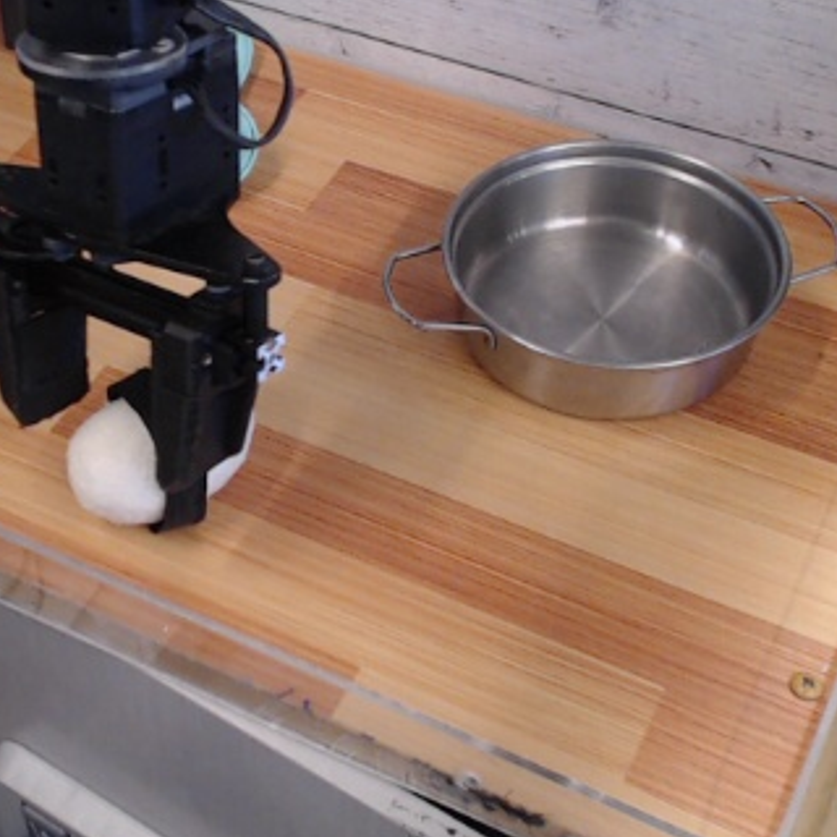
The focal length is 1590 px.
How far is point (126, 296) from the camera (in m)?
0.395
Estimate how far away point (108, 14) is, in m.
0.358
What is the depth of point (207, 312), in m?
0.377
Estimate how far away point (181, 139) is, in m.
0.386
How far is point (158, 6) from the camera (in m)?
0.369
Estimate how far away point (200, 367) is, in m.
0.375
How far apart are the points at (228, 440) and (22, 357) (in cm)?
6.2
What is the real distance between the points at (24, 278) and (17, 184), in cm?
2.5
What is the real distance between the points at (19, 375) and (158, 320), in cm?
5.5
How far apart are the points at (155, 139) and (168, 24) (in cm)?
2.7
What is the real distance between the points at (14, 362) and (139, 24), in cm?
10.7
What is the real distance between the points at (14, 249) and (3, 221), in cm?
0.9
